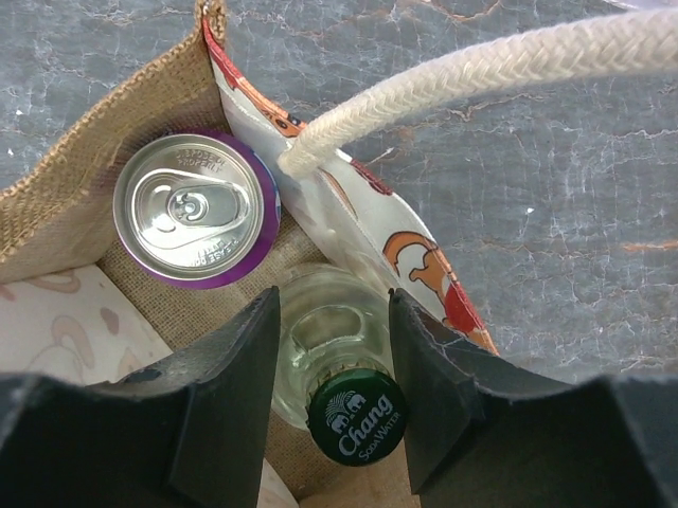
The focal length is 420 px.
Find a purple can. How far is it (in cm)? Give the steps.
Pixel: (192, 206)
Edges: (114, 210), (280, 210)
Size in the image = 280 - 114 = 166 px
Real size ≈ 6.0 cm
Depth = focal length · real size / size in the image = 420 · 6.0 / 166 = 15.2 cm
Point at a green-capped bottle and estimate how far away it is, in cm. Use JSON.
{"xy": [356, 415], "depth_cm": 10.7}
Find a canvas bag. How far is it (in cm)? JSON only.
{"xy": [64, 200], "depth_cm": 12.9}
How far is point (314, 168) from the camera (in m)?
0.133
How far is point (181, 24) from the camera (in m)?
0.256
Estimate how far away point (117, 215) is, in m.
0.149
